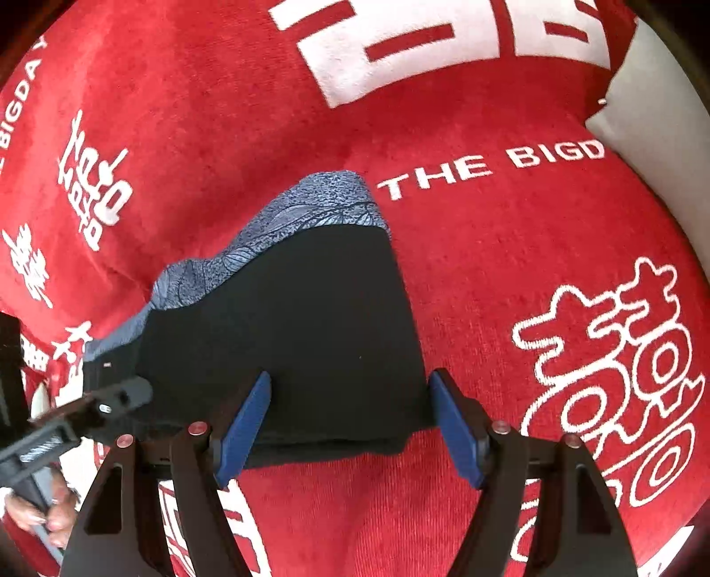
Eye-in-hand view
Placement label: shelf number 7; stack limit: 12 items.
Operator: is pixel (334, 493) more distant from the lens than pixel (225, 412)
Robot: Yes.
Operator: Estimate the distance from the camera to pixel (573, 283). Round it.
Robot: It's roughly 5 inches from the lens.
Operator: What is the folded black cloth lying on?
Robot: Red fabric with white designs
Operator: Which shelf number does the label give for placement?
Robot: The label gives shelf number 7.
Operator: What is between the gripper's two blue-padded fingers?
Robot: A folded dark cloth
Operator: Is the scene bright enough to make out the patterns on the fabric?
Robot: Yes, the lighting is bright enough to see the patterns clearly.
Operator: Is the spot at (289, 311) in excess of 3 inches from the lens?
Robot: Yes.
